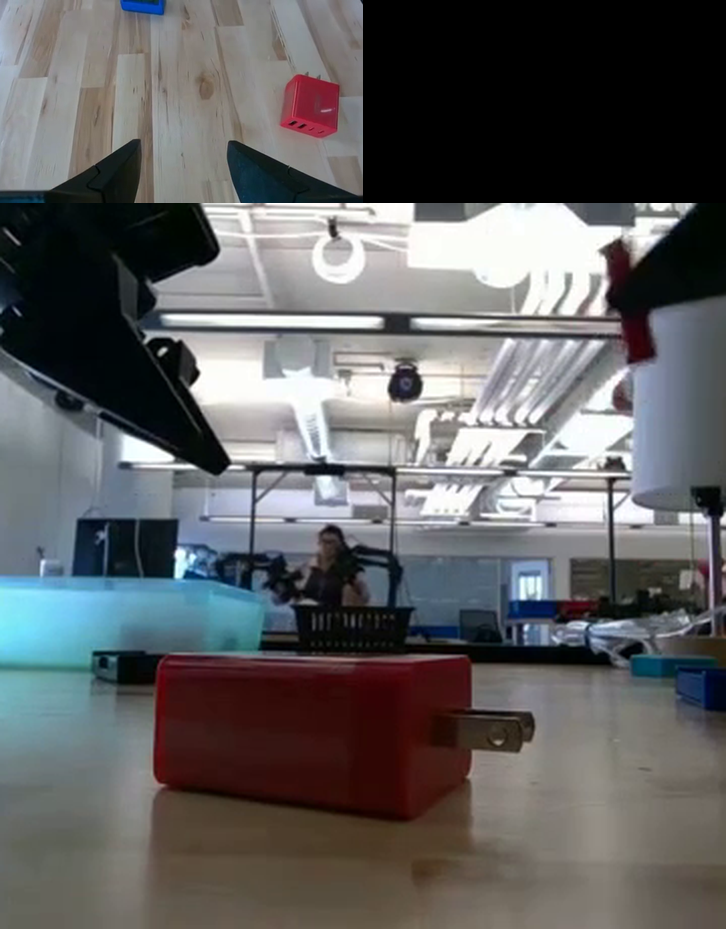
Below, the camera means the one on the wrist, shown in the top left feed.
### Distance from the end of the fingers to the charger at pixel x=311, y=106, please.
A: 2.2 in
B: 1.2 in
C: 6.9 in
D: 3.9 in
C: 6.9 in

